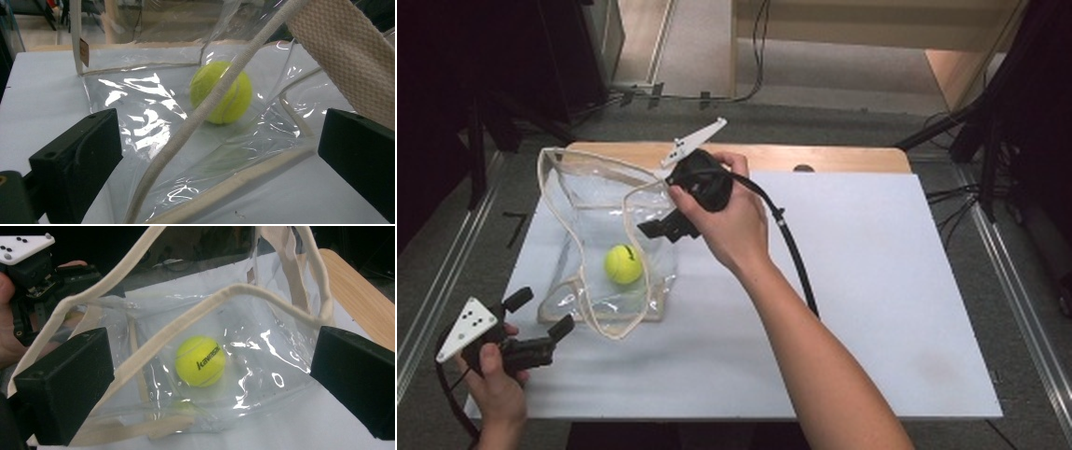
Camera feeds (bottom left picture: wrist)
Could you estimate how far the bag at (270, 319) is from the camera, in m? about 0.334 metres
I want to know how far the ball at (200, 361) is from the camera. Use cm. about 24.0 centimetres
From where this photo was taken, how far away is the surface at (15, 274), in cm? about 23.2 centimetres
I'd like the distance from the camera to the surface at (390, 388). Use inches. about 2.4 inches
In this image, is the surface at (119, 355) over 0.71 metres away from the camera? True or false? false
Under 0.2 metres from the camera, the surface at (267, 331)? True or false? false
